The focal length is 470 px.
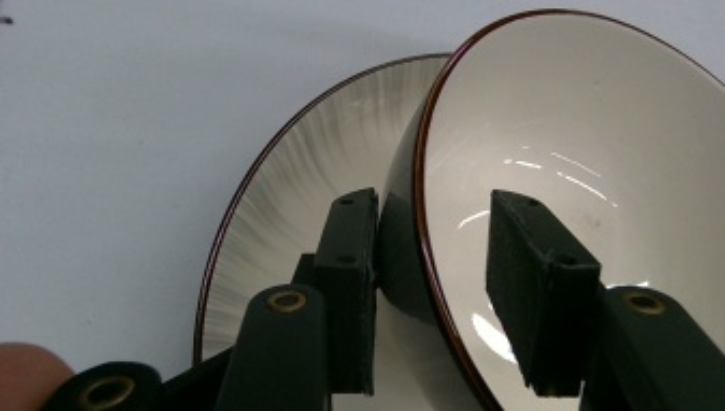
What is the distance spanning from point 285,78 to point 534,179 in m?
0.094

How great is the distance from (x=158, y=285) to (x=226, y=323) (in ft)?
0.117

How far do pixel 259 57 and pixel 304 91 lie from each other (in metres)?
0.020

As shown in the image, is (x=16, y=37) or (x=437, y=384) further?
(x=16, y=37)

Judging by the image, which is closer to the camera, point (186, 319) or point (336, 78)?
point (186, 319)

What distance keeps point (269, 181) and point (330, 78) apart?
2.55 inches

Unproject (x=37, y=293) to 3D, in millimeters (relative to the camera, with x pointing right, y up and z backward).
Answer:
(-86, -23, -126)

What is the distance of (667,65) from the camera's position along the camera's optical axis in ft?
0.402

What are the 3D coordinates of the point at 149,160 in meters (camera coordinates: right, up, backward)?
(-0.065, 0.014, -0.146)

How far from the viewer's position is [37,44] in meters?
0.152

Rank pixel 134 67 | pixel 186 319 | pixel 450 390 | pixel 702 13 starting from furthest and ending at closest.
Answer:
pixel 702 13 > pixel 134 67 > pixel 186 319 > pixel 450 390

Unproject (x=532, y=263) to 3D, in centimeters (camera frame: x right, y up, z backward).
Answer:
(2.8, -1.0, -7.5)

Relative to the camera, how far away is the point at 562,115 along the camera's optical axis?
0.140 meters

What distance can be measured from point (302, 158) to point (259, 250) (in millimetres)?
28

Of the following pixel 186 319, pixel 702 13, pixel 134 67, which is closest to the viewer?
pixel 186 319

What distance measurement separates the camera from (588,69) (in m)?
0.128

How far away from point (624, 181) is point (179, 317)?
14.1 centimetres

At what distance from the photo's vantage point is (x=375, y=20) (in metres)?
0.190

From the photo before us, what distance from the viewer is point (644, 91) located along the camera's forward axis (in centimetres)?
12.8

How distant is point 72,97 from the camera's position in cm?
14.8

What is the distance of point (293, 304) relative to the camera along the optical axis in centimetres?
6.9

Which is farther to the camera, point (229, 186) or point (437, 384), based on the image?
point (229, 186)

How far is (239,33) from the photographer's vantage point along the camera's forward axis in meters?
0.171
